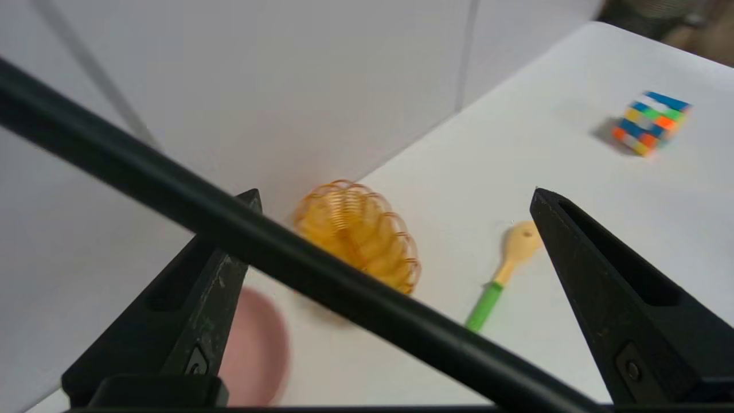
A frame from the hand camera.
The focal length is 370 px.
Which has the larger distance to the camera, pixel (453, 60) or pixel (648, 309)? pixel (453, 60)
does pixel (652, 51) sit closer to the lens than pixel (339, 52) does no
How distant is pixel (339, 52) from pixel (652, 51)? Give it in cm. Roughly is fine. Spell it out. sixty-two centimetres
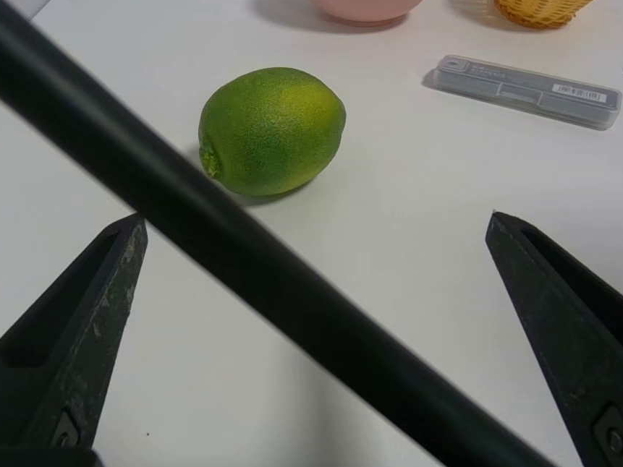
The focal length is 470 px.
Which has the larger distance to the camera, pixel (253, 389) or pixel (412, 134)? pixel (412, 134)
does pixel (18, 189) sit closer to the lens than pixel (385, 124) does yes
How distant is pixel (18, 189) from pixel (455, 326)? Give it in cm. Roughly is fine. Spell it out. twenty-five centimetres
